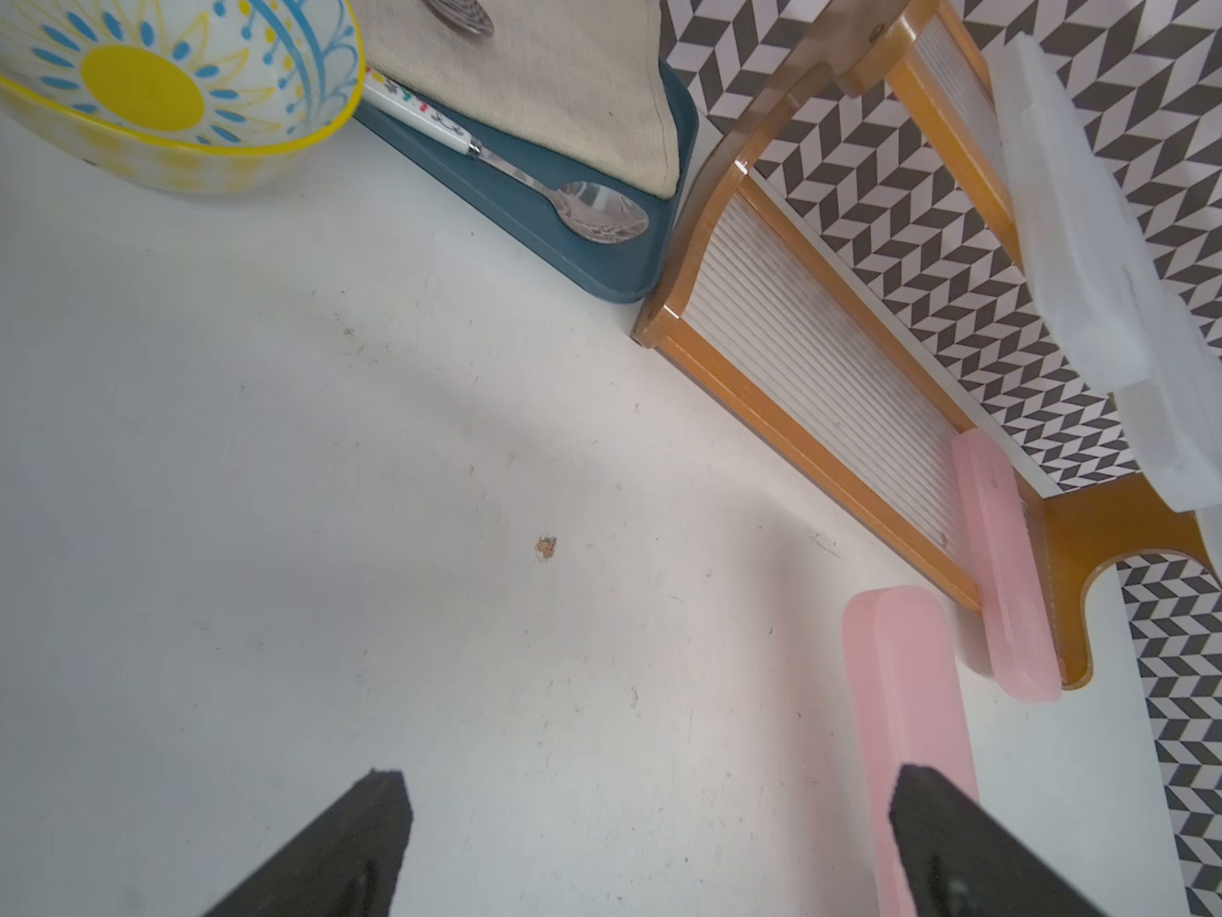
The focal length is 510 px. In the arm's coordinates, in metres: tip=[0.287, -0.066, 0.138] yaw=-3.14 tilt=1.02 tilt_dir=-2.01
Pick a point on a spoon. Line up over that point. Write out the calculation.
Spoon: pixel (599, 212)
Where the gripper would land: (432, 753)
Gap right in the image ≈ 0.046 m
Gap up in the image ≈ 0.260 m
Image right, in the arm's axes = (cos(yaw), sin(yaw)) = (cos(-3.14), sin(-3.14)) = (-1.000, -0.002)
Image up, in the arm's axes = (-sin(yaw), cos(yaw)) = (0.002, -1.000)
Move = gap right × image right + gap up × image up = 0.046 × (-1.000, -0.002) + 0.260 × (0.002, -1.000) = (-0.045, -0.260) m
Target = tip + move = (0.287, -0.066) + (-0.045, -0.260) = (0.242, -0.326) m
Distance to move = √((-0.045)² + (-0.260)²) = 0.264 m
Lined up before the move (within 0.02 m)? 0.264 ≥ 0.02, so no
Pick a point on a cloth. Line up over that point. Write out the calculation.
Cloth: pixel (563, 81)
Where the gripper would land: (432, 753)
Gap right in the image ≈ 0.018 m
Gap up in the image ≈ 0.341 m
Image right, in the arm's axes = (cos(yaw), sin(yaw)) = (cos(-3.14), sin(-3.14)) = (-1.000, -0.002)
Image up, in the arm's axes = (-sin(yaw), cos(yaw)) = (0.002, -1.000)
Move = gap right × image right + gap up × image up = 0.018 × (-1.000, -0.002) + 0.341 × (0.002, -1.000) = (-0.017, -0.341) m
Target = tip + move = (0.287, -0.066) + (-0.017, -0.341) = (0.270, -0.407) m
Distance to move = √((-0.017)² + (-0.341)²) = 0.341 m
Lined up before the move (within 0.02 m)? 0.341 ≥ 0.02, so no
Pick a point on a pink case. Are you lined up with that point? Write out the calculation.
Pink case: pixel (1016, 622)
Where the gripper would land: (432, 753)
Gap right in the image ≈ 0.422 m
Gap up in the image ≈ 0.080 m
Image right, in the arm's axes = (cos(yaw), sin(yaw)) = (cos(-3.14), sin(-3.14)) = (-1.000, -0.002)
Image up, in the arm's axes = (-sin(yaw), cos(yaw)) = (0.002, -1.000)
Move = gap right × image right + gap up × image up = 0.422 × (-1.000, -0.002) + 0.080 × (0.002, -1.000) = (-0.422, -0.081) m
Target = tip + move = (0.287, -0.066) + (-0.422, -0.081) = (-0.135, -0.147) m
Distance to move = √((-0.422)² + (-0.081)²) = 0.430 m
Lined up (within 0.02 m)? 0.430 ≥ 0.02, so no
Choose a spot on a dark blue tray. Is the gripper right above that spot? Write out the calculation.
Dark blue tray: pixel (619, 272)
Where the gripper would land: (432, 753)
Gap right in the image ≈ 0.070 m
Gap up in the image ≈ 0.242 m
Image right, in the arm's axes = (cos(yaw), sin(yaw)) = (cos(-3.14), sin(-3.14)) = (-1.000, -0.002)
Image up, in the arm's axes = (-sin(yaw), cos(yaw)) = (0.002, -1.000)
Move = gap right × image right + gap up × image up = 0.070 × (-1.000, -0.002) + 0.242 × (0.002, -1.000) = (-0.070, -0.242) m
Target = tip + move = (0.287, -0.066) + (-0.070, -0.242) = (0.217, -0.308) m
Distance to move = √((-0.070)² + (-0.242)²) = 0.252 m
Lined up (within 0.02 m)? 0.252 ≥ 0.02, so no
